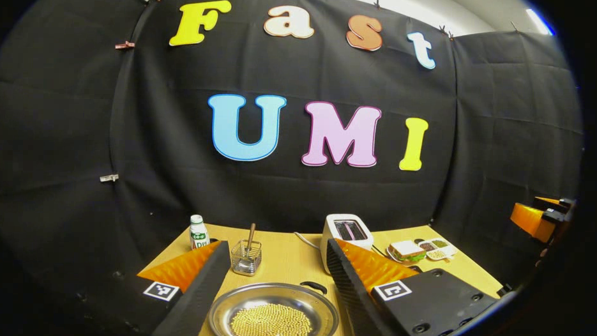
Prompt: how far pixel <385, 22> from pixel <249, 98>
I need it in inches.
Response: 36.7in

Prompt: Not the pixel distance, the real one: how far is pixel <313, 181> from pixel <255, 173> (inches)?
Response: 10.3in

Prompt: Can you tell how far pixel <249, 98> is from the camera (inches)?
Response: 32.3in

